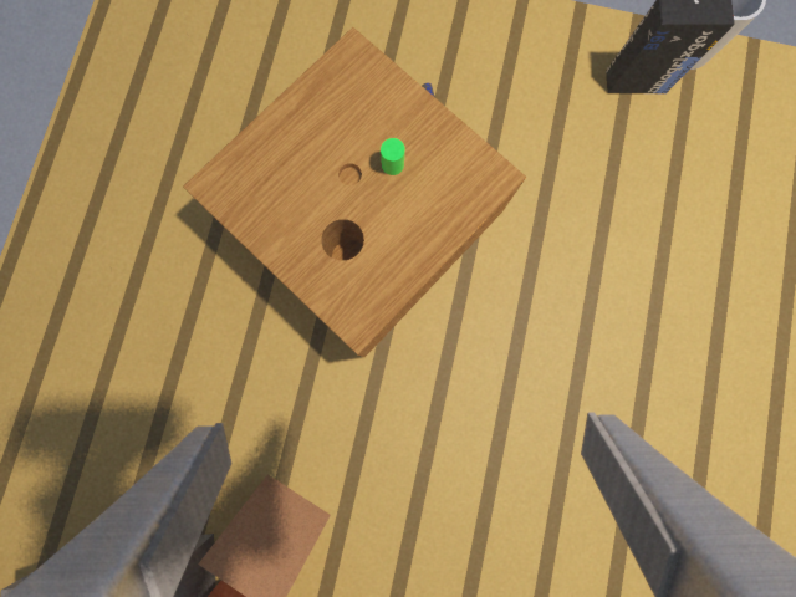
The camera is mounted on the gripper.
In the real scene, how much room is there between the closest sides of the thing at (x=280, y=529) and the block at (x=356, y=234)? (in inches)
about 5 inches
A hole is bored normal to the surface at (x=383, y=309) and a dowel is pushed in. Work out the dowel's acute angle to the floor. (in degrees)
about 90°
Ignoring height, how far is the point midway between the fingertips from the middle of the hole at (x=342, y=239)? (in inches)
about 4 inches
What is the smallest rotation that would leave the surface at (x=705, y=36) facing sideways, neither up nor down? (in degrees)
about 0°
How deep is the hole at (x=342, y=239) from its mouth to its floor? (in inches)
about 2 inches
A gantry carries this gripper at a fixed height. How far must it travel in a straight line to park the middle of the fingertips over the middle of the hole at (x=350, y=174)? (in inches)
about 6 inches
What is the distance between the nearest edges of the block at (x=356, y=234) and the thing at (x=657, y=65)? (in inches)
about 6 inches
